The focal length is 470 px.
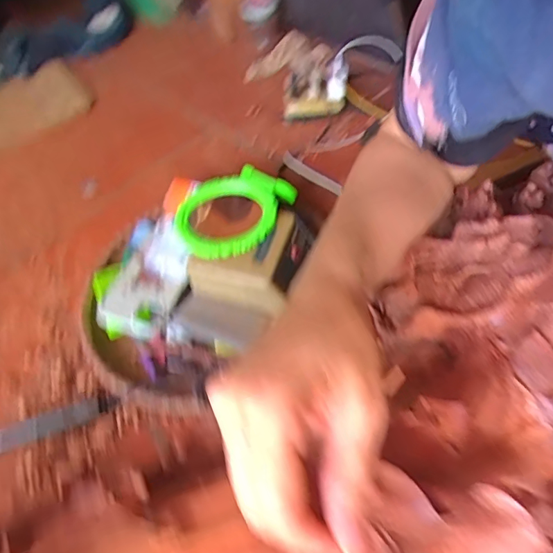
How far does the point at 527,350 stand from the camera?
0.28 meters

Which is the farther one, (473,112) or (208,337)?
(208,337)

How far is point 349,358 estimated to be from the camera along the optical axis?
0.20 m

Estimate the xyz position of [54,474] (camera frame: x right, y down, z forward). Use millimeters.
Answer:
(-228, 203, 487)

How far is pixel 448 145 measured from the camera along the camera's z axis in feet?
1.05

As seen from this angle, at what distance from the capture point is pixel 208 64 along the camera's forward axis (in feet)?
2.85

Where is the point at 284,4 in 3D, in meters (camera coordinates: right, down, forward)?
(0.015, -0.524, 0.892)

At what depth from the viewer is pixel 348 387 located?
19.8 centimetres

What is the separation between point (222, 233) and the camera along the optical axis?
3.048ft

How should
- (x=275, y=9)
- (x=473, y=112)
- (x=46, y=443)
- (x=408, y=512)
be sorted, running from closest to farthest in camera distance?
(x=408, y=512) < (x=473, y=112) < (x=46, y=443) < (x=275, y=9)

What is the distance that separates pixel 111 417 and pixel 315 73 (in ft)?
2.07

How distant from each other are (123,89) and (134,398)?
0.55m

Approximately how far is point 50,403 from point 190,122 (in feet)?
1.91

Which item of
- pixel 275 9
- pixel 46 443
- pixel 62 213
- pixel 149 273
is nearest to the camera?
pixel 46 443

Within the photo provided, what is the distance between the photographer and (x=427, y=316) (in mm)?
324

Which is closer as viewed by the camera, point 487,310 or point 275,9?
point 487,310

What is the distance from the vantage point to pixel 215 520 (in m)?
0.22

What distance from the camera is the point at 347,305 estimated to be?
21.7 cm

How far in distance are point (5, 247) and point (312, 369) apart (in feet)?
2.38

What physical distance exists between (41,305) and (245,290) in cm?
28.9

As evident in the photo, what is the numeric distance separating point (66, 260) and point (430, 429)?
60.2 cm

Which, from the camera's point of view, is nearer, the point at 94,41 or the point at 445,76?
the point at 445,76

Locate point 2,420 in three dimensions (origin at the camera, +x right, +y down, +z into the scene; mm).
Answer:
(-311, 164, 538)
